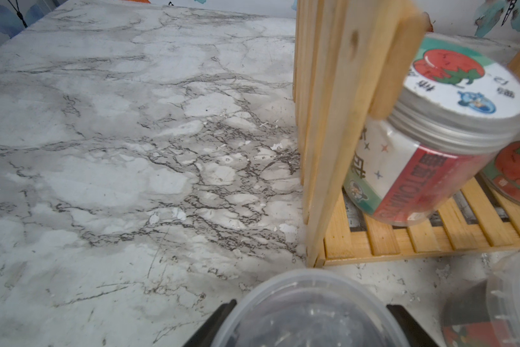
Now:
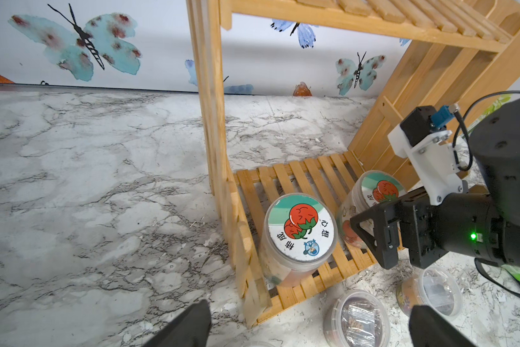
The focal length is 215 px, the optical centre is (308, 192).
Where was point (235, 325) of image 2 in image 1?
[289, 257]
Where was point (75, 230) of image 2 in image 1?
[147, 102]
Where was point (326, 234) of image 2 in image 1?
[508, 94]
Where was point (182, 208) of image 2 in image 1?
[256, 107]
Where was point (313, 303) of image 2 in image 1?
[423, 273]
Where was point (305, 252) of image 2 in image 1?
[463, 104]
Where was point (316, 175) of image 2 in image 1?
hidden
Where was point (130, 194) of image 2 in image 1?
[207, 84]
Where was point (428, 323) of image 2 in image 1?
on the gripper
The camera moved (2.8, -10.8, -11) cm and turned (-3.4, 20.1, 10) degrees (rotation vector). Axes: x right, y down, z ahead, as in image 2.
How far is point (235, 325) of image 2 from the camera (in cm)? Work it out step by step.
In image 1: (289, 257)
Lens distortion: small, but non-square pixels can throw off triangulation
Estimated depth ≈ 26.0 cm
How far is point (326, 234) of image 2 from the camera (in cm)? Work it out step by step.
In image 1: (508, 94)
Lens distortion: small, but non-square pixels can throw off triangulation
Estimated depth ≈ 23.9 cm
